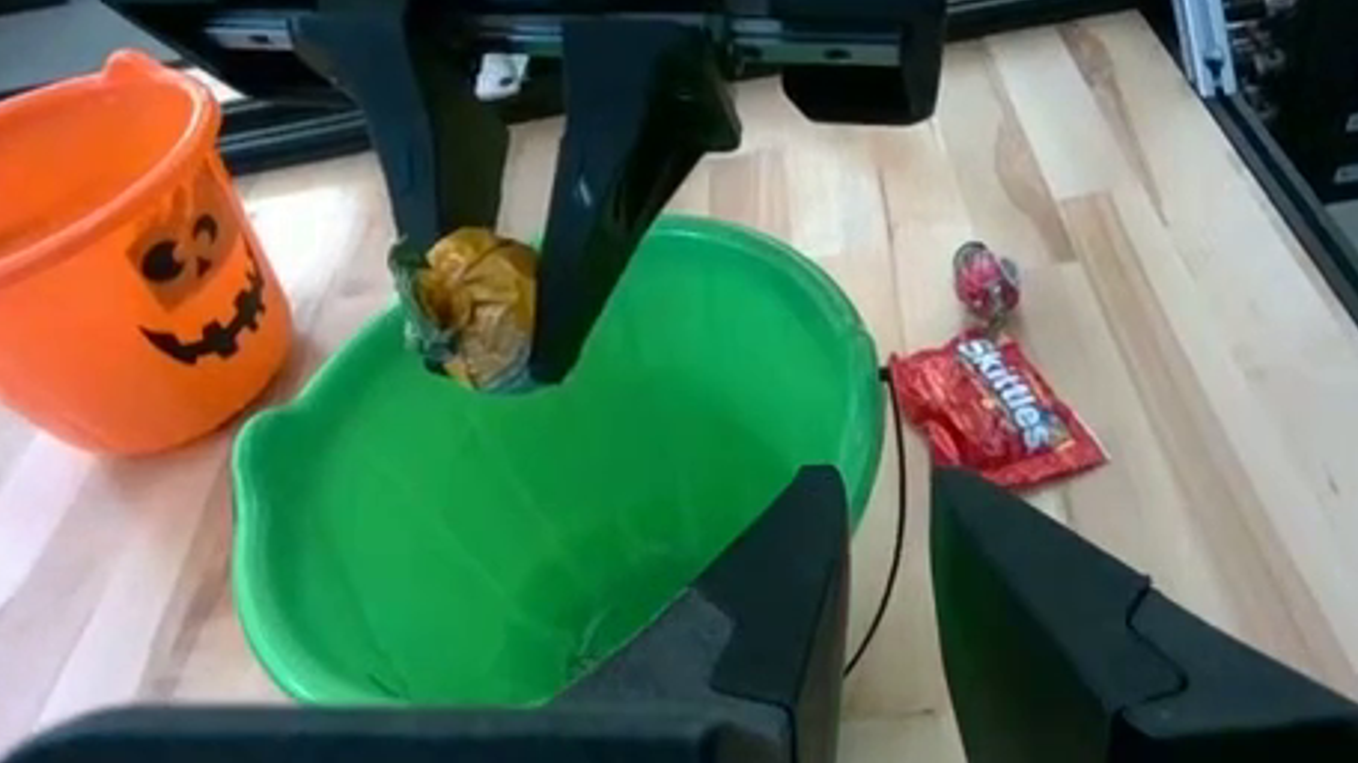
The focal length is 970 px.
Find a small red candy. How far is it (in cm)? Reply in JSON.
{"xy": [984, 281], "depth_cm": 41.0}
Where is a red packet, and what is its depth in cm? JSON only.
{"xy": [993, 412], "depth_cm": 37.8}
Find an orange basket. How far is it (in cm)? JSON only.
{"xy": [46, 266], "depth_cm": 35.6}
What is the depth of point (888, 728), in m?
0.311
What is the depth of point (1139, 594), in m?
0.074
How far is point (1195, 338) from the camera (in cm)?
40.3
